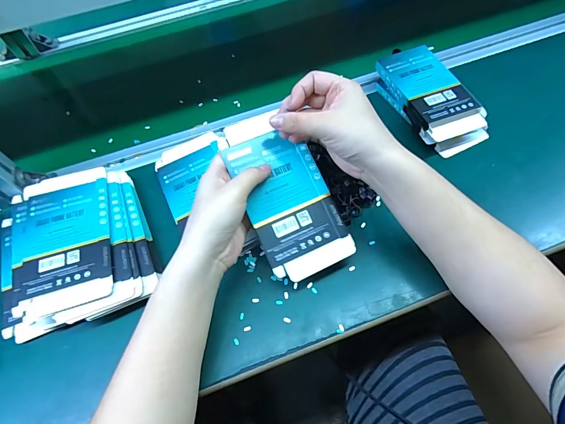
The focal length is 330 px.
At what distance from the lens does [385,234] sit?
15.12 inches

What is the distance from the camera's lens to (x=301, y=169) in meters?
0.348

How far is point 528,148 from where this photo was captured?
0.429m

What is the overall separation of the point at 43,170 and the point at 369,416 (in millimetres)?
579

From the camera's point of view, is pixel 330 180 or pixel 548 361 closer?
pixel 548 361

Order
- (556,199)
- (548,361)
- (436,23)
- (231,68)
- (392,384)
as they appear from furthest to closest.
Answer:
1. (436,23)
2. (231,68)
3. (392,384)
4. (556,199)
5. (548,361)

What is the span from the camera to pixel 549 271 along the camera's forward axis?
0.289m

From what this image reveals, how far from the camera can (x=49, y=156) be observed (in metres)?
0.459

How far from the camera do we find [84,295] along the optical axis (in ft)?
1.073

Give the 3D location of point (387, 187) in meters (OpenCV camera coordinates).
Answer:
(0.099, -0.023, 0.309)

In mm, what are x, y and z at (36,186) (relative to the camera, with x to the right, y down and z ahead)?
(-299, -31, 398)

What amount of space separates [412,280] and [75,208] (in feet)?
1.285

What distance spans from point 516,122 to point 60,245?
62.6 centimetres

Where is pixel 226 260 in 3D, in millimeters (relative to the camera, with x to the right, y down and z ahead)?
(-52, 46, 307)

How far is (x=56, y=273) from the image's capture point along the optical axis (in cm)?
33.8

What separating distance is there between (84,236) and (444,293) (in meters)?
0.390

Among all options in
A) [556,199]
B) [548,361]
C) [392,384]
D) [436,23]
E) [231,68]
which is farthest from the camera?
[436,23]

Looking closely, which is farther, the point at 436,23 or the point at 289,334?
the point at 436,23

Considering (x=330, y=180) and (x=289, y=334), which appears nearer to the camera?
(x=289, y=334)

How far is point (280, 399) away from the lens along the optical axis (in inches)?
33.92

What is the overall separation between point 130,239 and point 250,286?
0.145 metres

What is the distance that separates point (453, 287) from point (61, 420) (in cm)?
39.7

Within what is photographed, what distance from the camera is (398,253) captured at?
37.3 centimetres
